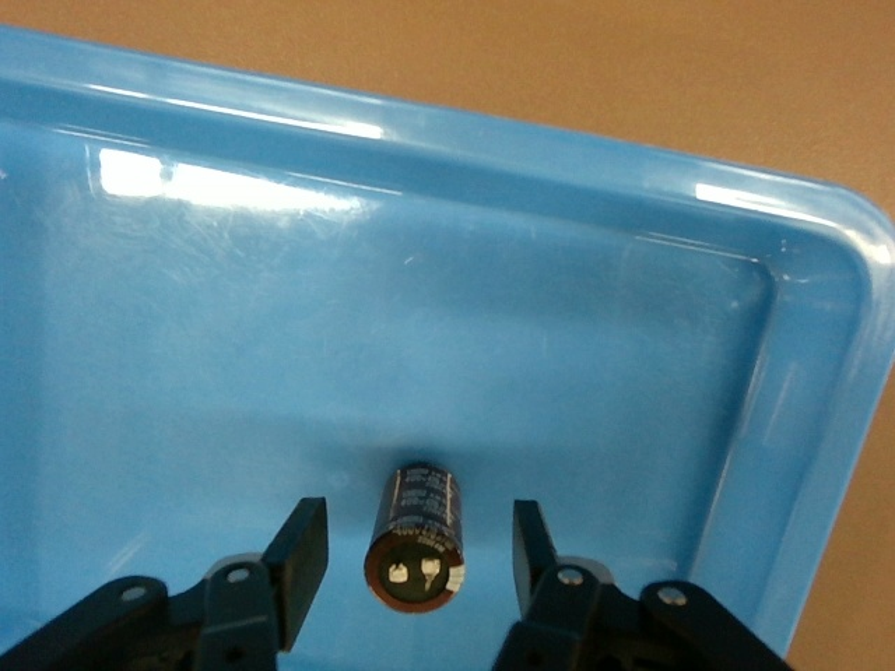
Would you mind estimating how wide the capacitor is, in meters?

0.027

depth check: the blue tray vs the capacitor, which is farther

blue tray

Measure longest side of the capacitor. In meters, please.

0.050

